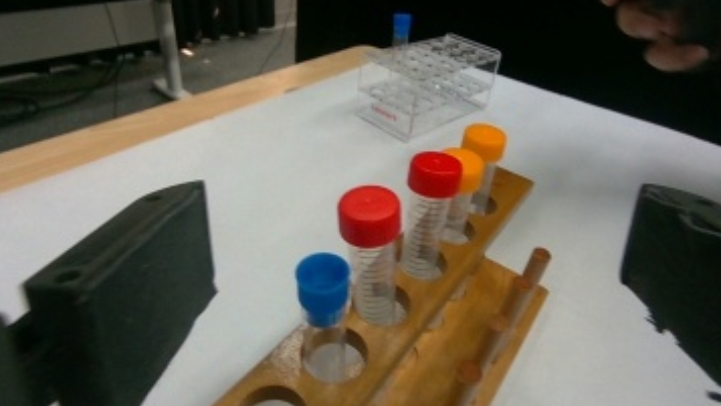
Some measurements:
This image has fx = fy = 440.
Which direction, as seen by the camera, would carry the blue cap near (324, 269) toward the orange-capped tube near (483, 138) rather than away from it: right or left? right
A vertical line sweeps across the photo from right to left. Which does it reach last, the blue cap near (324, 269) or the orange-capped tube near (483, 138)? the blue cap
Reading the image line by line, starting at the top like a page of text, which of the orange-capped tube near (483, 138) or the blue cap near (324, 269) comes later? the blue cap
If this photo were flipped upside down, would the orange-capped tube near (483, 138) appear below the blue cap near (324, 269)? yes
